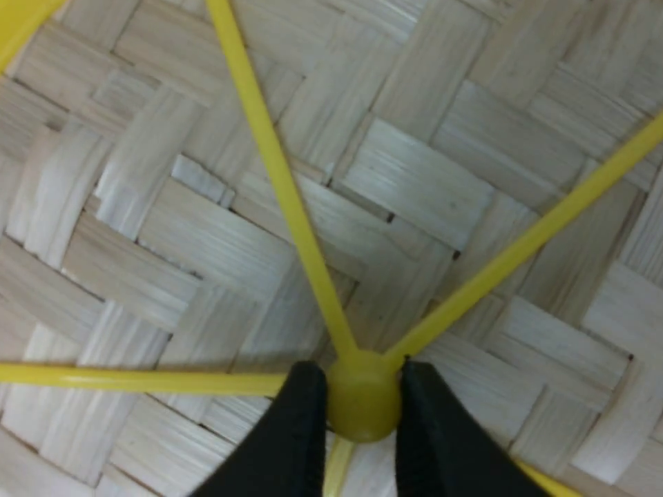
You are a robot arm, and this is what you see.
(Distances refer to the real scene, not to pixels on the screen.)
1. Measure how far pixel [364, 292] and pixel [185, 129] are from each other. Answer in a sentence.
Pixel [185, 129] lies at a distance from pixel [364, 292] of about 4.8 cm.
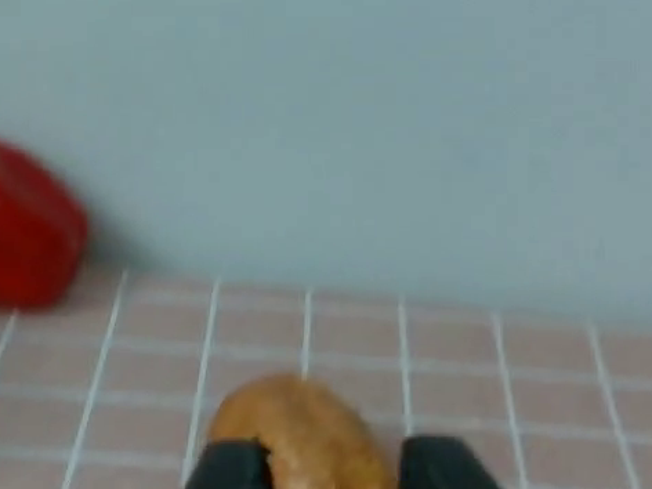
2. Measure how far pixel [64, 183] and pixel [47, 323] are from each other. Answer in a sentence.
Pixel [47, 323] lies at a distance from pixel [64, 183] of about 7.7 cm.
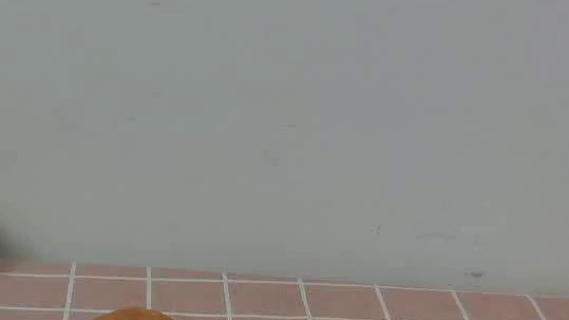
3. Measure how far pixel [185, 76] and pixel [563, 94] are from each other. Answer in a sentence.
Pixel [563, 94] lies at a distance from pixel [185, 76] of about 22.4 cm.
